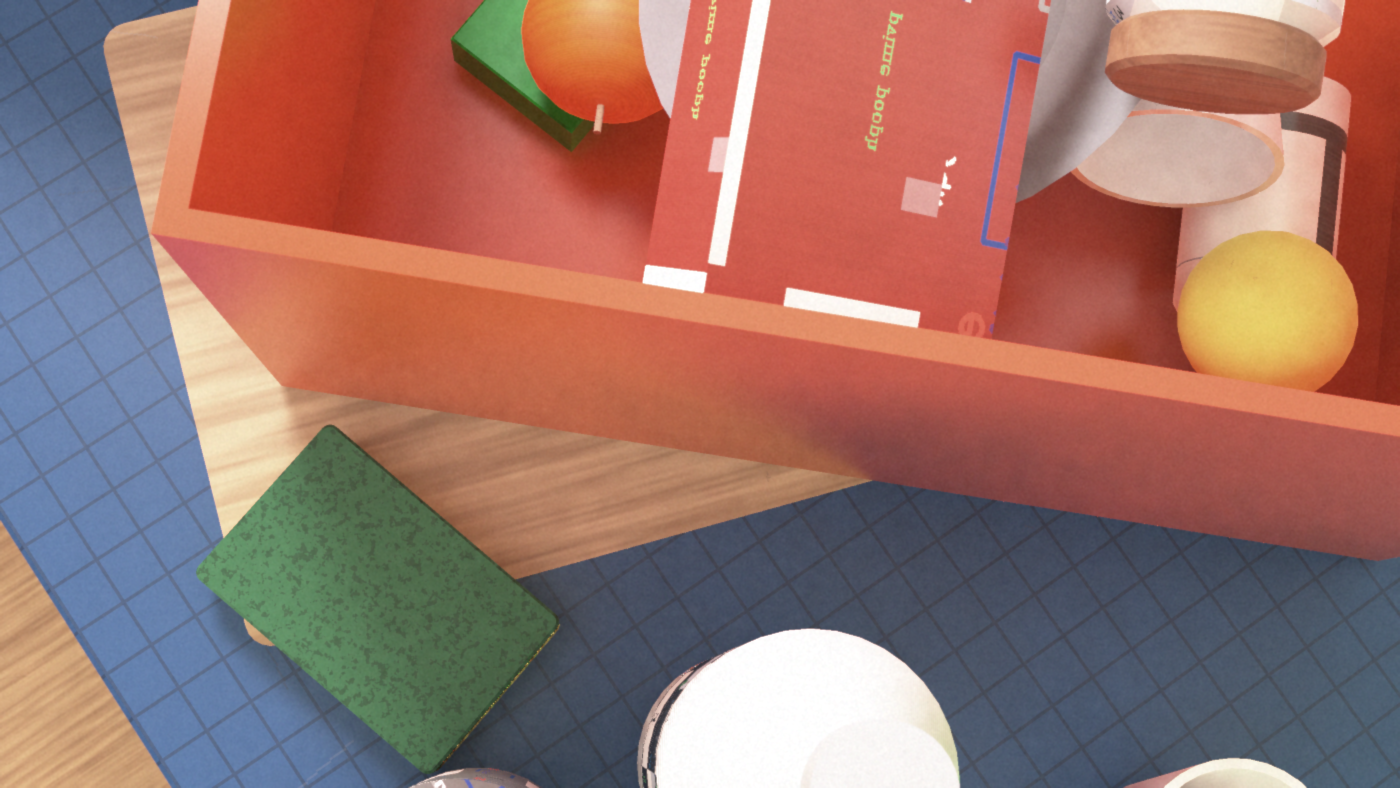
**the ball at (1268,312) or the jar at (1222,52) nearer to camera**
the jar

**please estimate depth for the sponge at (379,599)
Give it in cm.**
65.2 centimeters

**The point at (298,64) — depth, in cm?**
58.3 centimeters

